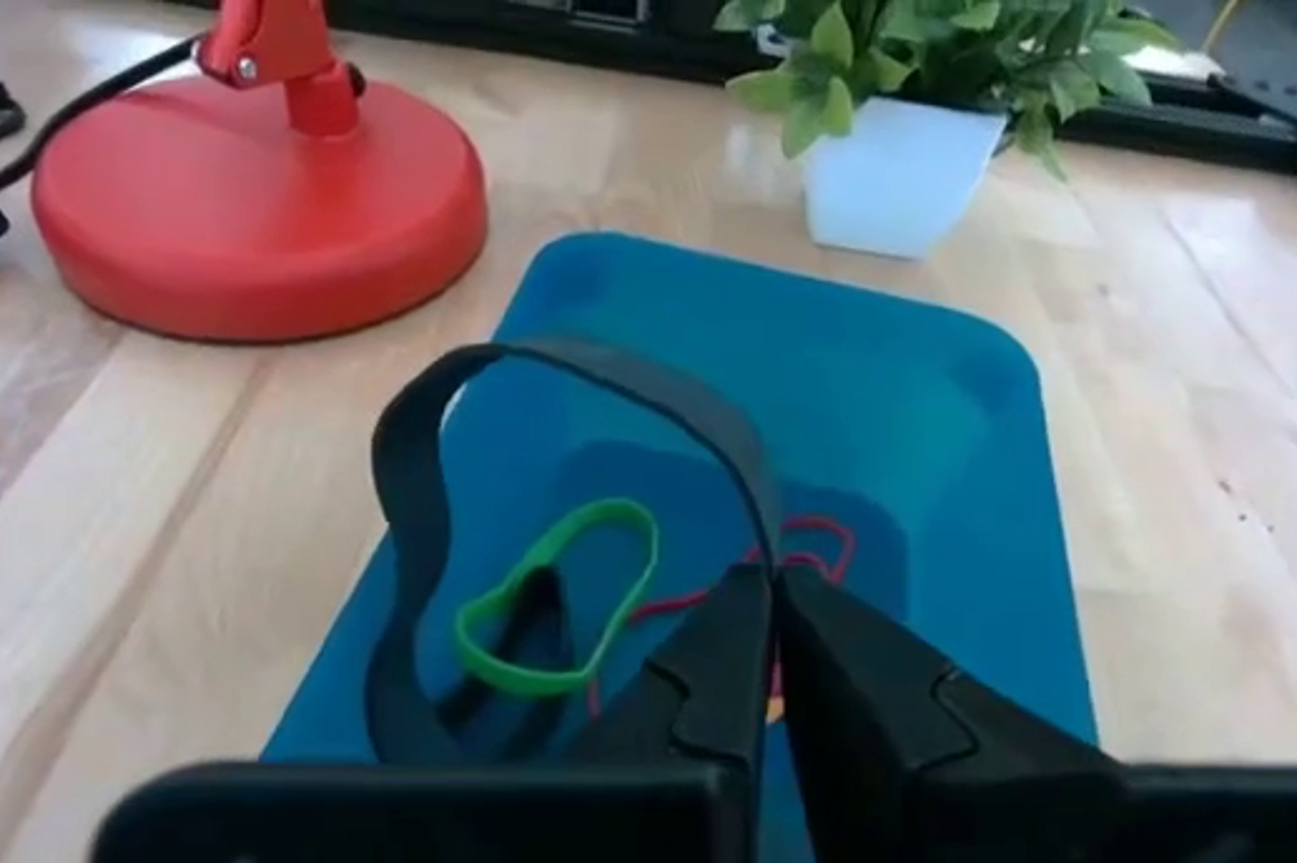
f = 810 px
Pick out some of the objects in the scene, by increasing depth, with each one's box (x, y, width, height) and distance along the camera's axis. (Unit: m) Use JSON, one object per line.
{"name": "green rubber band", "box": [454, 497, 206, 200], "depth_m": 0.175}
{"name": "red desk lamp", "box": [33, 0, 454, 344], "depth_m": 0.272}
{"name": "potted green plant", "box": [717, 0, 460, 258], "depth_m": 0.286}

